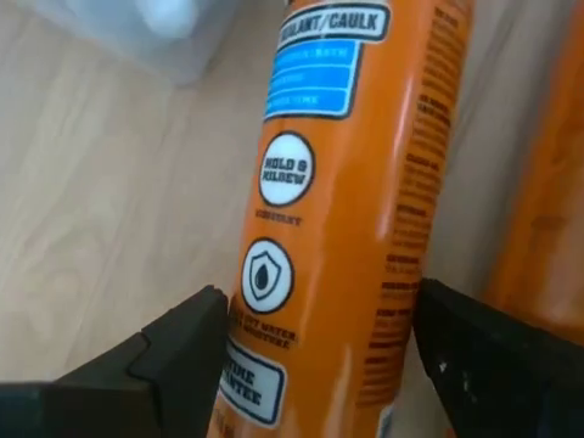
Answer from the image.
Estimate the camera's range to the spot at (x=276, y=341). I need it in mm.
83 mm
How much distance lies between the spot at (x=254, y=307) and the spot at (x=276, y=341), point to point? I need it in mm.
9 mm
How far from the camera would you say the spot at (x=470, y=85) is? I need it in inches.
4.4 in
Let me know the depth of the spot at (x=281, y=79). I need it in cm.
8.8 cm
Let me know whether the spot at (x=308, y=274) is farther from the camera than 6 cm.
yep
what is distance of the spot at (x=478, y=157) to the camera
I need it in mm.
113 mm
